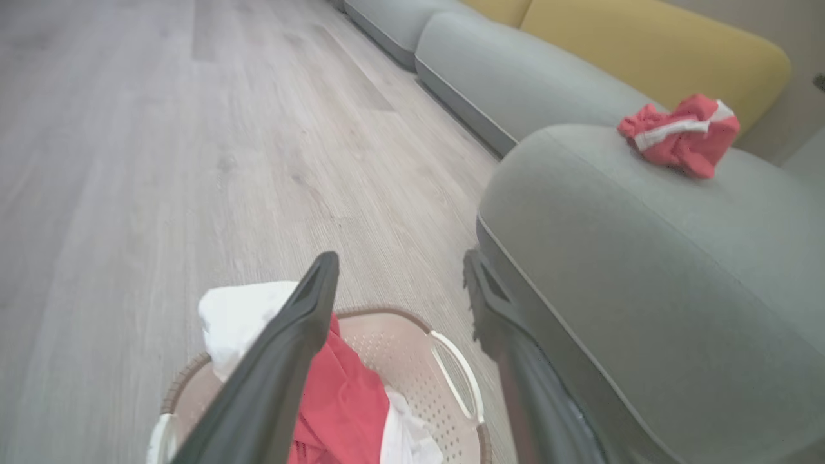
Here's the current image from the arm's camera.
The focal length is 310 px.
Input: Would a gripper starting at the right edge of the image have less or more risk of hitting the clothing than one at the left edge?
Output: more
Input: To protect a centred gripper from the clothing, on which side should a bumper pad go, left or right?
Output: right
